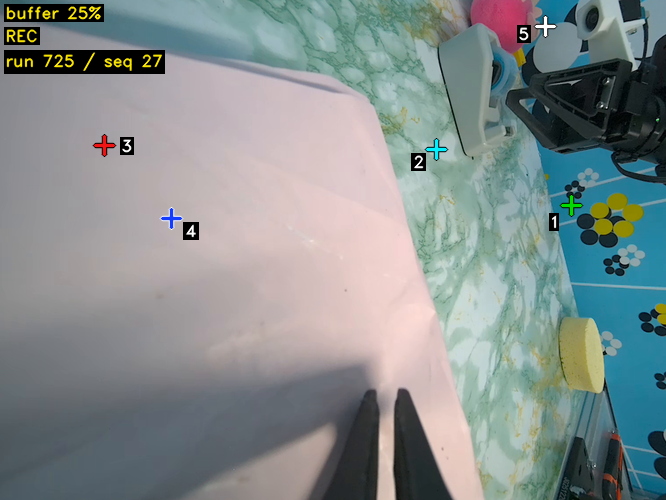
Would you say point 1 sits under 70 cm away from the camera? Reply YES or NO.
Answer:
YES
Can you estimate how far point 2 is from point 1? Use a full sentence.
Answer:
The distance of point 1 from point 2 is about 41.3 cm.
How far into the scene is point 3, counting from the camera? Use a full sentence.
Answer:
From where the picture was taken, point 3 is about 8.7 cm away.
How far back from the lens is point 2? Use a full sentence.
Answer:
Point 2 lies at roughly 27.1 cm from the camera.
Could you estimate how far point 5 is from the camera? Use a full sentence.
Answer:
The distance from the camera to point 5 comes out to 46.0 cm.
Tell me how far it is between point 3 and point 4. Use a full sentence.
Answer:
The Euclidean distance from point 3 to point 4 measures 2.7 cm.
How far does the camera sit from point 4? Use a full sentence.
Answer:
Relative to the camera, point 4 sits at a depth of 8.1 cm.
